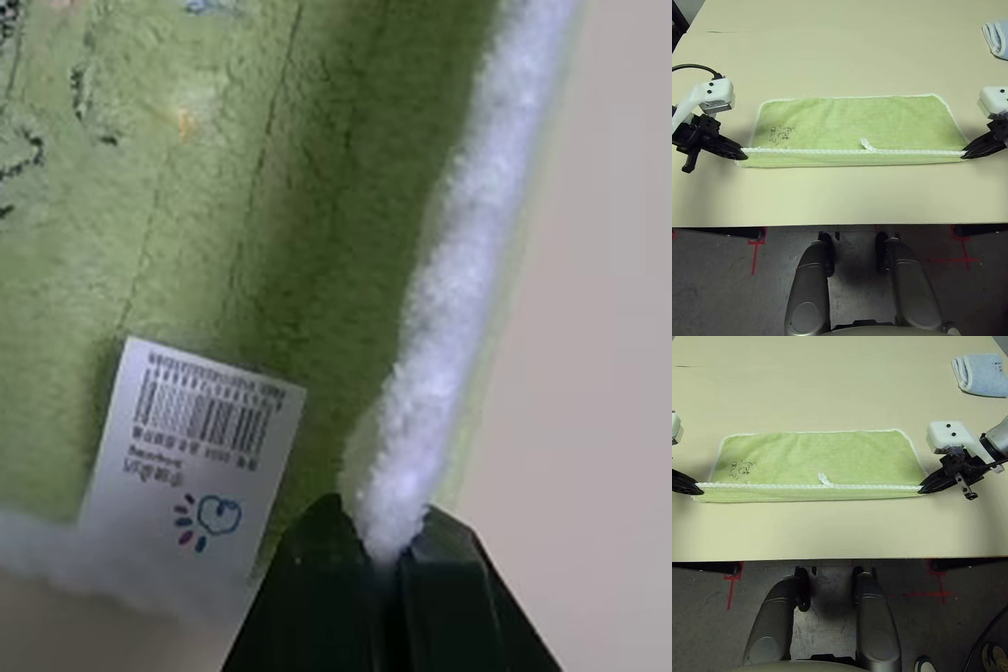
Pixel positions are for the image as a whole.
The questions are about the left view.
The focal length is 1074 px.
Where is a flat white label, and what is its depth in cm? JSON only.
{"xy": [193, 445], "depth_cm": 13.3}
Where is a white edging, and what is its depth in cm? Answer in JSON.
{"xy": [483, 163], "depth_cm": 10.8}
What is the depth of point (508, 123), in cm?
10.9
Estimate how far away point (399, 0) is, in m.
0.133
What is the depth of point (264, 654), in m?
0.083
